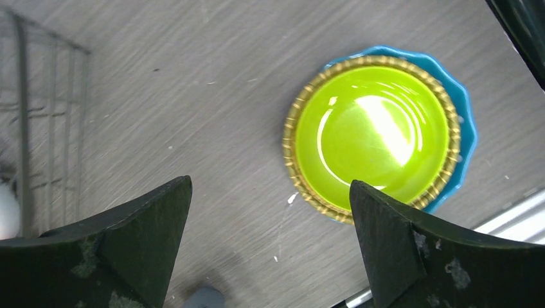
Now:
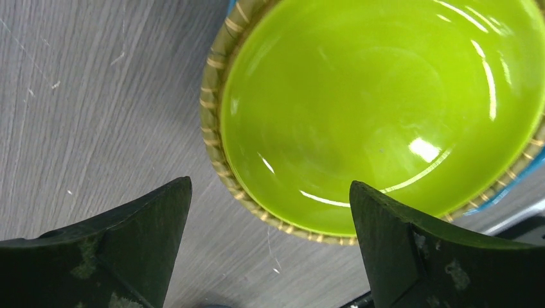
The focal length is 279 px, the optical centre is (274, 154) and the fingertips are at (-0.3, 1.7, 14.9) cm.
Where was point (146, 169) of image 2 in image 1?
[229, 145]
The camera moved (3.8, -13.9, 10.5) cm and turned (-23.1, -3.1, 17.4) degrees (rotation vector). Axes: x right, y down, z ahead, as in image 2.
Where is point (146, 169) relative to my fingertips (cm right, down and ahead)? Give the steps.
Same point in image 1: (229, 145)
Lens distortion: small
Corrected for the turn = (229, 145) rotated by (23.1, 3.1, -17.4) degrees = (222, 40)
Shift in y = 40 - 169 = -129 px
Pixels from centre = 40 - 154 = -114 px
Depth = (focal length * move down - pixels from centre * move ahead) / shift = (279 * (-13.9) - (-114) * 10.5) / (-129) = (-3878.1 - (-1197)) / (-129) = -2681.1 / (-129) = 20.8 cm
Right of the camera = (x - centre x) * depth / focal length = (146 - 274) * 20.8 / 279 = -9.5 cm
Down from the camera = (y - centre y) * depth / focal length = (169 - 154) * 20.8 / 279 = 1.1 cm
Offset = (right, down, depth) - fingertips = (-9.5, 1.1, 20.8) - (-0.3, 1.7, 14.9) = (-9.2, -0.6, 5.9) cm
If I closed now, would that point be between the fingertips? no
